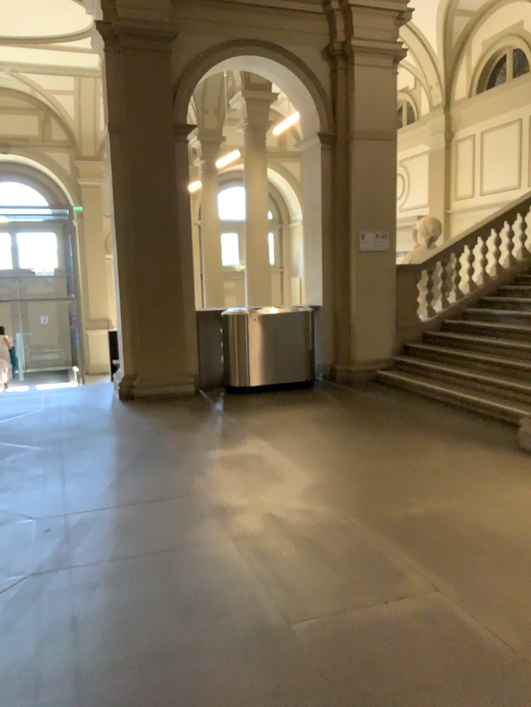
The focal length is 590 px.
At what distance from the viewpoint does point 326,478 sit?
415 centimetres

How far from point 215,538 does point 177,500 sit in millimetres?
647

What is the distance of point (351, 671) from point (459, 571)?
3.02 feet

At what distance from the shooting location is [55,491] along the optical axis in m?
4.02

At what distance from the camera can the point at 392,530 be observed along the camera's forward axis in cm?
329

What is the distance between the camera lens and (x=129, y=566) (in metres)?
2.95

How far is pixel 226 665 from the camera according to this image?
2195 millimetres

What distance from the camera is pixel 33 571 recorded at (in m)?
2.94

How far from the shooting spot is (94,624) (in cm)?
247

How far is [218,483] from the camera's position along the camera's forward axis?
4.08m

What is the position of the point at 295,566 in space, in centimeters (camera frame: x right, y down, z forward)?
(14, 105, 291)

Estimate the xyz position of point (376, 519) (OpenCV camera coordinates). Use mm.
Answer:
(633, 972, 3441)

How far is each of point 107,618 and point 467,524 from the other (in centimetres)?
198

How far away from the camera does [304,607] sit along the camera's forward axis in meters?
2.55

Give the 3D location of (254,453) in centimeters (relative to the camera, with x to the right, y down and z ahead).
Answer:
(-10, 81, 473)
